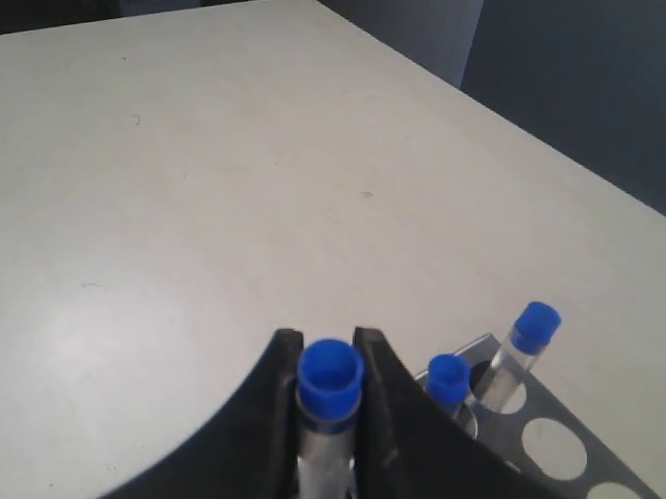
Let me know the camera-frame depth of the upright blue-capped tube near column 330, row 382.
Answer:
10.6 centimetres
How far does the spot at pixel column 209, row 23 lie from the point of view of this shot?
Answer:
61.1 centimetres
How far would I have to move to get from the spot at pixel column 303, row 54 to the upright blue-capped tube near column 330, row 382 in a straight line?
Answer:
52.9 centimetres
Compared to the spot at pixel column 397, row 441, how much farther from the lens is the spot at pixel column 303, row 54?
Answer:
49.9 centimetres
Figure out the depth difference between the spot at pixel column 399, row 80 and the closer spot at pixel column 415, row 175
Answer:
12.2 centimetres
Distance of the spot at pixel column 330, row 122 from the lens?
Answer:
47.7 centimetres
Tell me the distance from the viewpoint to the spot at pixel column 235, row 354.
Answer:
29.0 centimetres
